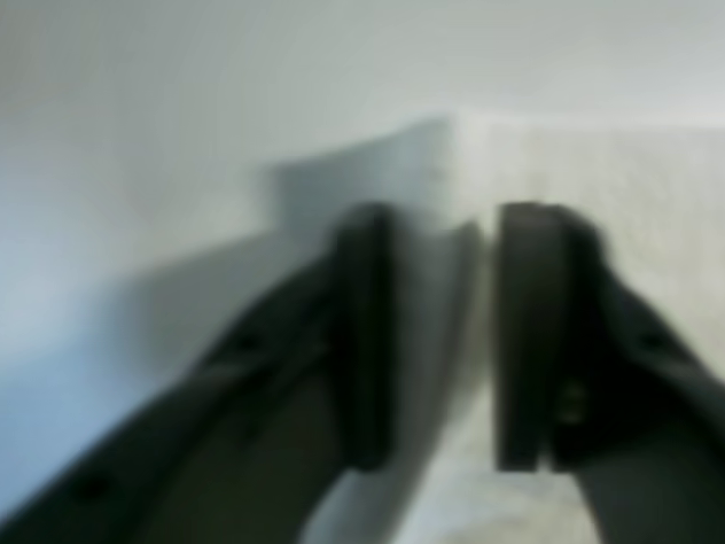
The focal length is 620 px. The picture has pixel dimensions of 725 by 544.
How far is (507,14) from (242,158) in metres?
0.058

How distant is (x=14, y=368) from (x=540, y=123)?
10.5 centimetres

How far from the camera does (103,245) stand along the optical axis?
11.8 centimetres

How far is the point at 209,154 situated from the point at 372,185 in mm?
30

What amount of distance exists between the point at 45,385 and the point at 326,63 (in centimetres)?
7.6

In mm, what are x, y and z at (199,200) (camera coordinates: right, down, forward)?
(-29, -13, 119)

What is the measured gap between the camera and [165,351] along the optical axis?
4.69 inches

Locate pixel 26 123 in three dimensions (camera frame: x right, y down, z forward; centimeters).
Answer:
(-5.6, -2.5, 11.7)

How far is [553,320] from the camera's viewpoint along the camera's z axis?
90 millimetres

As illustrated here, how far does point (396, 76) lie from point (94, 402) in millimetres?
81

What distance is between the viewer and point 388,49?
120 millimetres

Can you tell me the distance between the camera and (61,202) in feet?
0.385

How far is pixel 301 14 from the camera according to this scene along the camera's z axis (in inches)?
4.67

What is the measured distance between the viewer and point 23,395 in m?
0.117

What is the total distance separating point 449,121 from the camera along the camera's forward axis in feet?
0.395

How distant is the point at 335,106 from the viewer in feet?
0.393

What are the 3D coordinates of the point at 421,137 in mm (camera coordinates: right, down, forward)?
(12, -26, 120)

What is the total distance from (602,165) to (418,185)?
0.039 meters
